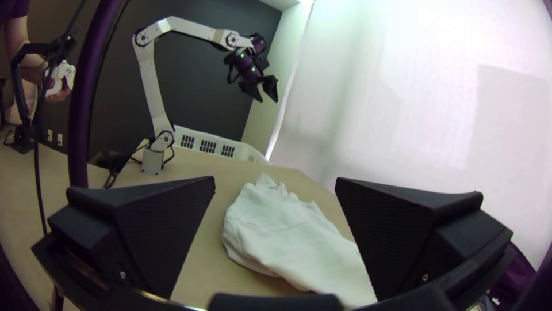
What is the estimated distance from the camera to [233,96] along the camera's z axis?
1.774m

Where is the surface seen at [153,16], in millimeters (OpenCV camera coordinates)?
(-1048, -986, 1231)

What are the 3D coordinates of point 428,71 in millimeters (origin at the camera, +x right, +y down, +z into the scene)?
(571, -227, 557)

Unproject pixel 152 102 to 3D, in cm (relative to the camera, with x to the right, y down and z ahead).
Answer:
(-31.6, -7.6, 42.7)

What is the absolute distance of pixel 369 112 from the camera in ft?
2.592

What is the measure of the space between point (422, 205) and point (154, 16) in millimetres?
1900

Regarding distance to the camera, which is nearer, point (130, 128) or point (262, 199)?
point (262, 199)

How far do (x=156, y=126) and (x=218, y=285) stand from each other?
0.403 metres

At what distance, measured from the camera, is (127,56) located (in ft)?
3.985

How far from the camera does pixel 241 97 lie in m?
1.813

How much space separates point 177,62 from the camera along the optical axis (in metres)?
1.463

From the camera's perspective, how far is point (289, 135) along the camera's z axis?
1.264 meters

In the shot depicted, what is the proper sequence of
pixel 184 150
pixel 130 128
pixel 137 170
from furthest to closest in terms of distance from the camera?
pixel 130 128
pixel 184 150
pixel 137 170

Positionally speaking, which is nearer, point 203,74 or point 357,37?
point 357,37

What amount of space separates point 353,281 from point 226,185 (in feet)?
1.414

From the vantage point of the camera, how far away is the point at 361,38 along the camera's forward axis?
875 mm

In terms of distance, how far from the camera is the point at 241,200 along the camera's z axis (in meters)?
0.455

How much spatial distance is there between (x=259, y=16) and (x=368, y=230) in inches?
78.45

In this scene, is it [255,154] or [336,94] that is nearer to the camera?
[336,94]

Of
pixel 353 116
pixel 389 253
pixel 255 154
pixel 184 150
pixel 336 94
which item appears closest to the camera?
pixel 389 253

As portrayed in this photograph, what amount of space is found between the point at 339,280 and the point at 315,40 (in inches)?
50.94

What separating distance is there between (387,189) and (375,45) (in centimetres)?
94.8

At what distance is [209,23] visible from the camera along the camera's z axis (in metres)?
1.483
